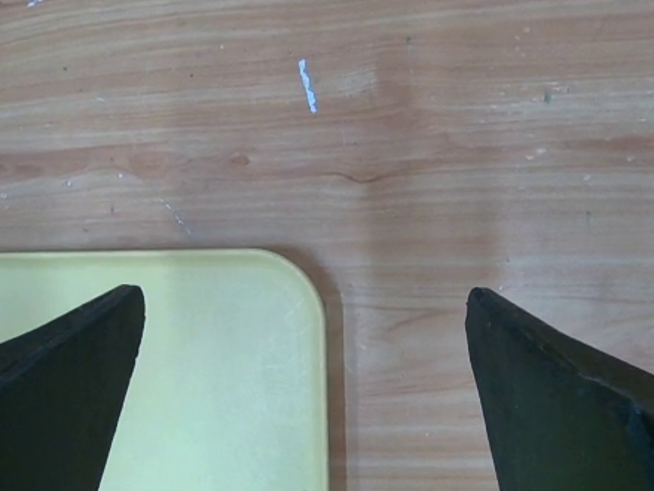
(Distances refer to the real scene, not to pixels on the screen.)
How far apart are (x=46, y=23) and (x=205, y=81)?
96mm

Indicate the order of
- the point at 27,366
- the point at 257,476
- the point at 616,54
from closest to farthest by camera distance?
1. the point at 27,366
2. the point at 616,54
3. the point at 257,476

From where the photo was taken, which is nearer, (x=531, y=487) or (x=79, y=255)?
(x=531, y=487)

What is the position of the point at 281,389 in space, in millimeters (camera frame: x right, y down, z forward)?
(-21, 66, 271)

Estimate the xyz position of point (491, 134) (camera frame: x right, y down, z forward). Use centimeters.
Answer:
(7.3, -4.9, 25.4)

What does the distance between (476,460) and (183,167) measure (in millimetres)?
192

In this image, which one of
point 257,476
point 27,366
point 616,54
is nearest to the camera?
point 27,366

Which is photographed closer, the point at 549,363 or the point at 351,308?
the point at 549,363

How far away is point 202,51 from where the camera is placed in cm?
28.0

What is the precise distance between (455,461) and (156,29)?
250 mm

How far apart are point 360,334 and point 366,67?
122mm

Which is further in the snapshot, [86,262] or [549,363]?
[86,262]

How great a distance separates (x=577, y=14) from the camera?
246 millimetres

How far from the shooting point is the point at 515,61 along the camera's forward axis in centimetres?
25.2

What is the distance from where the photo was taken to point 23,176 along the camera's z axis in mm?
300

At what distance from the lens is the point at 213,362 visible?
10.93 inches

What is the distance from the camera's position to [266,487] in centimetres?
27.3

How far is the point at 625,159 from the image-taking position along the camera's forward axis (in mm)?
243

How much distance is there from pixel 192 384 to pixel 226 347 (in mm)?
25

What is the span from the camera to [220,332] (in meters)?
0.28

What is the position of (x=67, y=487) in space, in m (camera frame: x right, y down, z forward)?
(-0.048, 0.045, 0.109)

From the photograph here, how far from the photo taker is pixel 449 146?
25.8 cm

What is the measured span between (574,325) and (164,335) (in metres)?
0.19
